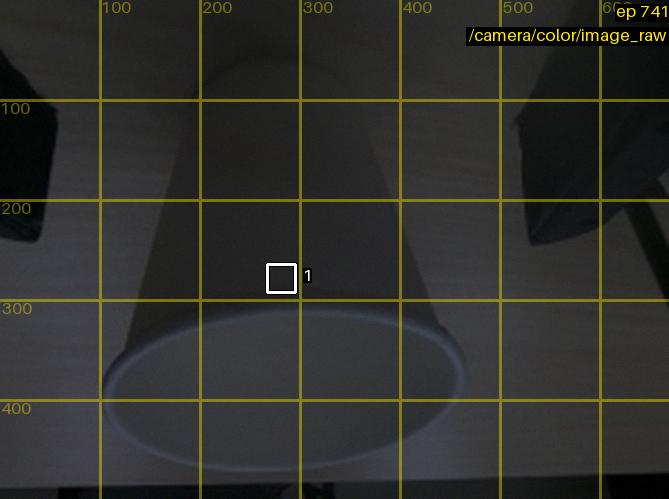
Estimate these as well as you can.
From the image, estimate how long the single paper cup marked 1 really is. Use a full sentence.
At full length, the single paper cup marked 1 measures close to 9.4 centimetres.
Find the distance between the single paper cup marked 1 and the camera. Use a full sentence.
Seen from the camera, the single paper cup marked 1 lies at a depth of 10.6 centimetres.
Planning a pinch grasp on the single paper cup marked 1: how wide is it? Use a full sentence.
The estimated width of the single paper cup marked 1 is 6.4 centimetres.
